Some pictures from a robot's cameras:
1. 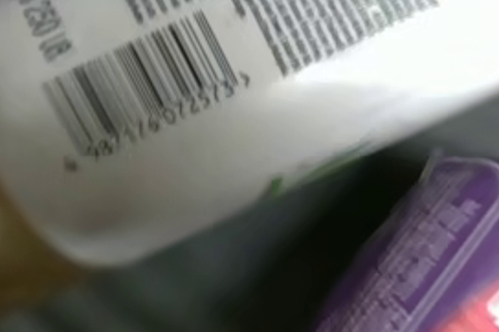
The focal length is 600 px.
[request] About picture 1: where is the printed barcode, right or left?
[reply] Left
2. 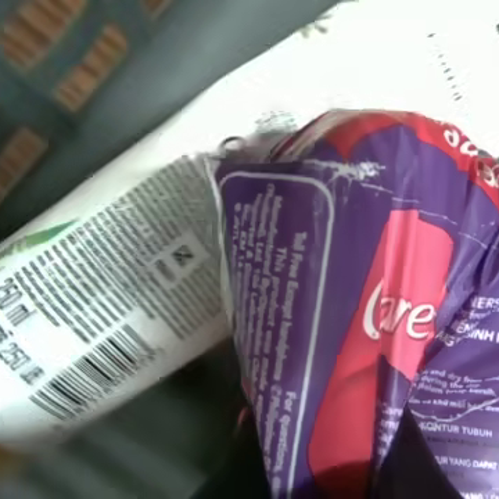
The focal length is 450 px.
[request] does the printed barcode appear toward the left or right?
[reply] Left
